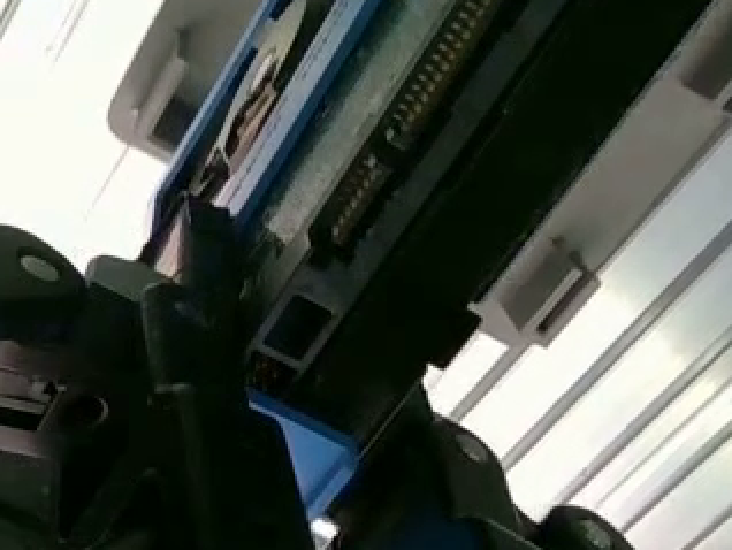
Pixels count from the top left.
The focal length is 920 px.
<question>Distance, point column 136, row 539 to point column 512, row 97?
Options: 66 mm | 272 mm | 553 mm | 134 mm</question>
<answer>66 mm</answer>
<question>Which is further off, point column 700, row 63 or point column 136, row 539?
Options: point column 700, row 63 | point column 136, row 539</question>
<answer>point column 700, row 63</answer>
<question>Looking at this photo, is point column 512, row 97 farther from the camera than point column 235, row 530?
Options: No | Yes</question>
<answer>Yes</answer>
<question>What depth does the camera see point column 599, row 270 at?
Options: 760 mm | 416 mm</question>
<answer>416 mm</answer>
<question>What distance is there between point column 235, row 530 and point column 700, row 63?
Options: 333 mm | 182 mm</question>
<answer>333 mm</answer>
<question>how far away is point column 19, row 203 from the camera in this shot
Options: 358 mm | 200 mm</question>
<answer>358 mm</answer>
<question>Tell me if point column 79, row 157 is nearer to the camera than 200 mm.
Options: Yes | No</question>
<answer>No</answer>
